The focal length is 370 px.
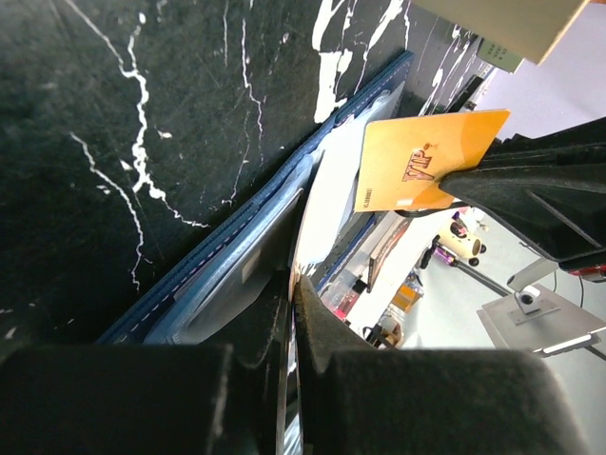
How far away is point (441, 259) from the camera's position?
2.762 meters

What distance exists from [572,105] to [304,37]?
2.361ft

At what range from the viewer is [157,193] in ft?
0.231

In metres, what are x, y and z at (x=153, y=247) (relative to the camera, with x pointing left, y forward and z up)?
(0.032, 0.080, -0.004)

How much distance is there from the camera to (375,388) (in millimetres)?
31

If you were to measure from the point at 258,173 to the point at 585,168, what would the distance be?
141 millimetres

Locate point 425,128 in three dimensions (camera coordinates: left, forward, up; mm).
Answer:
(-49, 149, 39)

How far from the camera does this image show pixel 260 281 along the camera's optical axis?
0.422 feet

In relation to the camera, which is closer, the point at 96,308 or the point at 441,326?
the point at 96,308

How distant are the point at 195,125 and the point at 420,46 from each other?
133mm

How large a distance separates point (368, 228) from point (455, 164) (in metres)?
0.217

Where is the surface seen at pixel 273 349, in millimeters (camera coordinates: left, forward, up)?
(6, 75, -25)

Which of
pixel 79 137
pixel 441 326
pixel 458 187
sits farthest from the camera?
pixel 441 326

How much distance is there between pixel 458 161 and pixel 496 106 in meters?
0.624

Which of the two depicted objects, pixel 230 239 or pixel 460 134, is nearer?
pixel 230 239

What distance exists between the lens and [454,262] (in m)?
2.733

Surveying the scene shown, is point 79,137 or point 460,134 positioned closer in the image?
point 79,137

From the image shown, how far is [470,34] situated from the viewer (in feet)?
0.827

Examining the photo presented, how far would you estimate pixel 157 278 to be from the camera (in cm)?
8.9

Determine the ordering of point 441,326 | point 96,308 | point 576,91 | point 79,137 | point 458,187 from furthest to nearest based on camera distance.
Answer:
point 441,326 > point 576,91 > point 458,187 > point 96,308 > point 79,137

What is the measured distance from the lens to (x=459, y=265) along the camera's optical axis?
273.6 centimetres

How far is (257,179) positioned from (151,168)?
4.2cm

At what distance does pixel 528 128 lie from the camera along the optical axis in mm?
690
